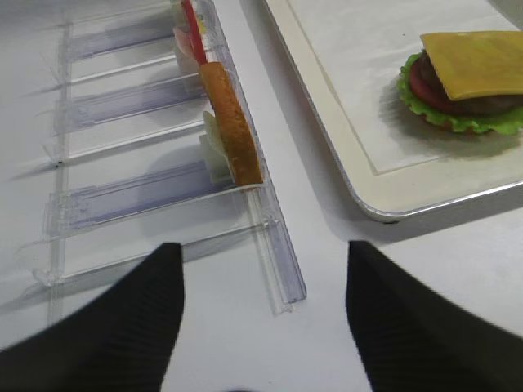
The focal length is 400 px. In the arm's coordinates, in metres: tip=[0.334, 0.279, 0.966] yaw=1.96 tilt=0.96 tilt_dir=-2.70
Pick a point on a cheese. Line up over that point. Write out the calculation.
Cheese: at (476, 64)
Spot straight below the gripper: (283, 362)
Gap right in the picture ≈ 0.163 m
Gap up in the picture ≈ 0.207 m
Picture right, in the arm's axes = (cos(yaw), sin(yaw)) = (cos(1.96), sin(1.96)) = (-0.379, 0.925)
Picture up, in the arm's axes = (-sin(yaw), cos(yaw)) = (-0.925, -0.379)
Move = gap right · picture right + gap up · picture up = 0.163 · (-0.379, 0.925) + 0.207 · (-0.925, -0.379) = (-0.253, 0.072) m
Goal = tip + move = (0.334, 0.279) + (-0.253, 0.072) = (0.081, 0.351) m
Distance to move = √((-0.253)² + 0.072²) = 0.263 m
Lined up before the move (within 0.02 m)? 0.263 ≥ 0.02, so no
